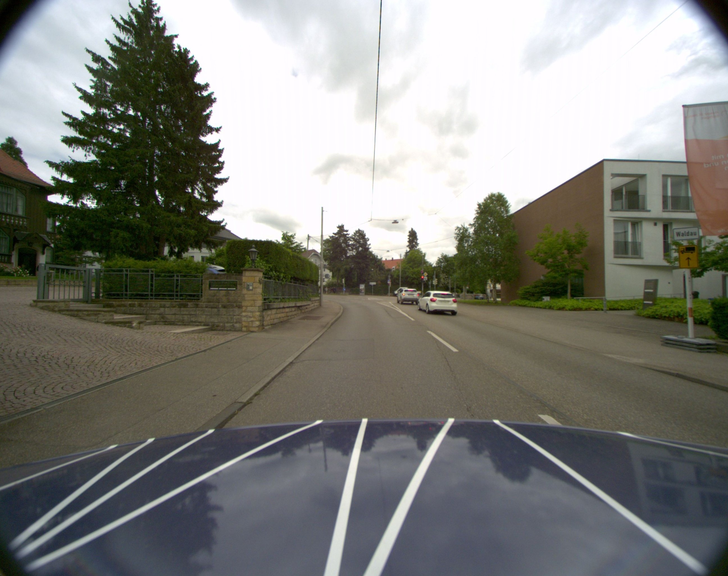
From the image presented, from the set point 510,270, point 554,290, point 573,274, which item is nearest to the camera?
point 573,274

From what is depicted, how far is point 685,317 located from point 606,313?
422 centimetres

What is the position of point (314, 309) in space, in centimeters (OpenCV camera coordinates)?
(-349, 127, 1747)

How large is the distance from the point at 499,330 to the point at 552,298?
1265 cm

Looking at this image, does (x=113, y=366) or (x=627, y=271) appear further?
(x=627, y=271)

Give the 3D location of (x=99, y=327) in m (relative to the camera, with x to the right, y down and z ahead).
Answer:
(-7.19, 0.98, 6.92)

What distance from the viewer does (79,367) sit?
4.64 metres

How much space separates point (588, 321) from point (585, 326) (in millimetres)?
1675

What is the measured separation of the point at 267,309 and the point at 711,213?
44.9 ft

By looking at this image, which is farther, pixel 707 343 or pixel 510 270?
pixel 510 270

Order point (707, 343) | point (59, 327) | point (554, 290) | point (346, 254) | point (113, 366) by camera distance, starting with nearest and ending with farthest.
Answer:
point (113, 366), point (59, 327), point (707, 343), point (554, 290), point (346, 254)

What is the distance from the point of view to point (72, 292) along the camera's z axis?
8.11 m

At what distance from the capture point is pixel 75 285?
8183mm

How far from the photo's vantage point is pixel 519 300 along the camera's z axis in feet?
73.5

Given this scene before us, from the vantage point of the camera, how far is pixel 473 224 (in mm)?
25445

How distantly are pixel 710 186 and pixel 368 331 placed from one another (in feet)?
36.4

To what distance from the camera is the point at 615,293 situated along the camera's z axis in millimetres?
17146

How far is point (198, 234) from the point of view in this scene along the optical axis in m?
20.5

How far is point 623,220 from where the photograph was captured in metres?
17.4

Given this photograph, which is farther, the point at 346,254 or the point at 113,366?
the point at 346,254

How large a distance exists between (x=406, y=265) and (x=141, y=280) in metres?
57.3

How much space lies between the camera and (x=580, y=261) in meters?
17.6

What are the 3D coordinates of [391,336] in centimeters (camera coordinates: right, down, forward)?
(92, 157, 887)
